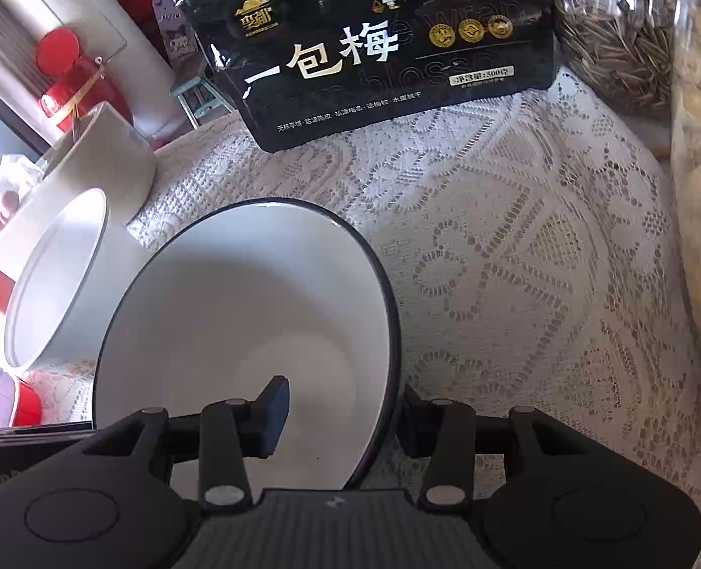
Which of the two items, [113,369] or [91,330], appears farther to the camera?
[91,330]

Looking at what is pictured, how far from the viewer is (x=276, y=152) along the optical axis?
29.2cm

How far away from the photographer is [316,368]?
0.16 metres

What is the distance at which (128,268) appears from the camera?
0.21 m

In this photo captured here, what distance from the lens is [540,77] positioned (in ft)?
0.70

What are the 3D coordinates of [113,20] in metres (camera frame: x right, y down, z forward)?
(-0.879, -1.015, 0.937)

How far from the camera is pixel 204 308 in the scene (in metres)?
0.17

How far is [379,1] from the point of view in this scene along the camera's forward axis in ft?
0.63

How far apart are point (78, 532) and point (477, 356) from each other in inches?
6.27

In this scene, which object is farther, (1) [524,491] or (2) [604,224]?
(2) [604,224]

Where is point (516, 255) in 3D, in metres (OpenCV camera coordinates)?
(0.083, -0.015, 0.175)

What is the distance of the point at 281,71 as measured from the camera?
0.23m

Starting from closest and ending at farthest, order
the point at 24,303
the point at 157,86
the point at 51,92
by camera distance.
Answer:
the point at 24,303 < the point at 51,92 < the point at 157,86

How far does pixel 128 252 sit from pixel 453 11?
265mm

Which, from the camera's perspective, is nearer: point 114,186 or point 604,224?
point 604,224

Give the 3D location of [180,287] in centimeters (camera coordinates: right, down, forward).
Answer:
(-7.9, 0.1, 16.1)

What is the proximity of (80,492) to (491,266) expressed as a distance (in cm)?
18.2

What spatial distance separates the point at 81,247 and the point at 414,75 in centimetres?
29.2

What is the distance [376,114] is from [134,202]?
0.803 ft

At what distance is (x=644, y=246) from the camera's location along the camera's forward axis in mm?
147

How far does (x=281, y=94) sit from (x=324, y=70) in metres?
0.04

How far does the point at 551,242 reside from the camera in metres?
0.17

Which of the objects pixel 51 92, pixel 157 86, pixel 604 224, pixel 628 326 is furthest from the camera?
pixel 157 86
